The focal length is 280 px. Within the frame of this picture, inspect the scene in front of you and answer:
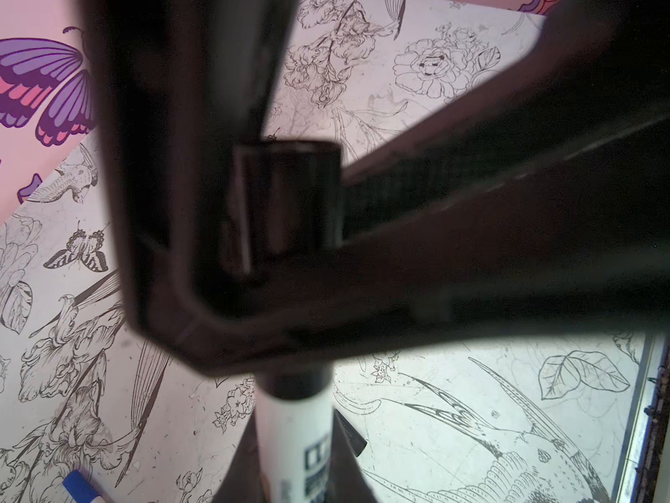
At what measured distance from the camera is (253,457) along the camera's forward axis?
63 mm

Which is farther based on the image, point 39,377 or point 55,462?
point 39,377

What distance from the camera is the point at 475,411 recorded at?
0.848 ft

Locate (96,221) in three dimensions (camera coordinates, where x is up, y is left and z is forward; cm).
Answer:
(3.7, 32.2, 33.6)

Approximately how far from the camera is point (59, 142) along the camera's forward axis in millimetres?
378

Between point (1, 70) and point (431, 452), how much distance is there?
62.3cm

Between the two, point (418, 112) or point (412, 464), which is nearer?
point (412, 464)

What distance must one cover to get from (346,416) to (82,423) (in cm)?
26.3

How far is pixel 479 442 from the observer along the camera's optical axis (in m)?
0.251

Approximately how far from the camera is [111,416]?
0.254m

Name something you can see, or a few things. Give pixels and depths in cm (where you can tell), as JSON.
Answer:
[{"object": "smooth white-barrelled marker pen", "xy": [292, 439], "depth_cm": 5.5}, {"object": "glossy black cylindrical cap", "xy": [284, 204]}]

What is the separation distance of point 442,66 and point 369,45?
0.111 m

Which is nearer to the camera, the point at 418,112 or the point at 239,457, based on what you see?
the point at 239,457

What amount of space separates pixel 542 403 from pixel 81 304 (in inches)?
18.56

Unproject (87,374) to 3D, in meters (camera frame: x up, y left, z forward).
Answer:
(-0.124, 0.264, 0.268)

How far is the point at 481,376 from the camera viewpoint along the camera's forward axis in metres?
0.268

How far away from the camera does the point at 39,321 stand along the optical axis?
0.946 feet

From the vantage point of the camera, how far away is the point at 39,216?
34.2 centimetres
